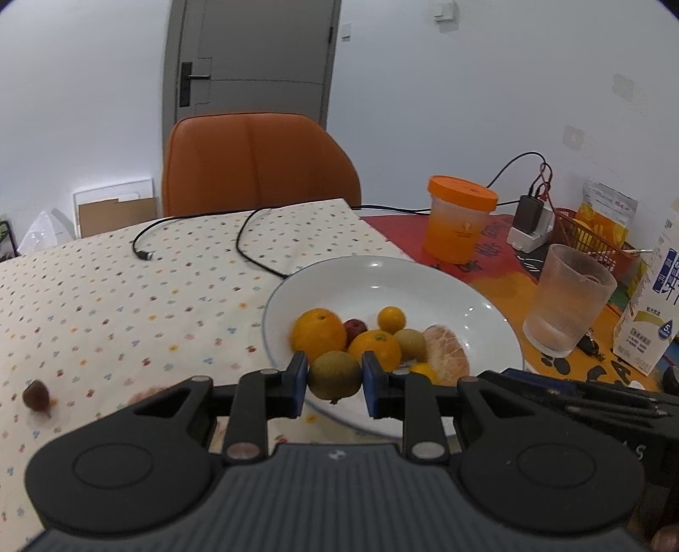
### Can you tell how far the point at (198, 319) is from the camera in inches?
It's roughly 10.3in from the lens.

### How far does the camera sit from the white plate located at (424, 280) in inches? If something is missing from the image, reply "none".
12.0in.

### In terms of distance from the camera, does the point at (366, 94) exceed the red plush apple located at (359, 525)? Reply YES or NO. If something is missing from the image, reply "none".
none

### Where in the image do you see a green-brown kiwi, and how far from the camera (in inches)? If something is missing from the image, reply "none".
(335, 375), 5.0in

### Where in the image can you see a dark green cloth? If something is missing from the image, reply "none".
none

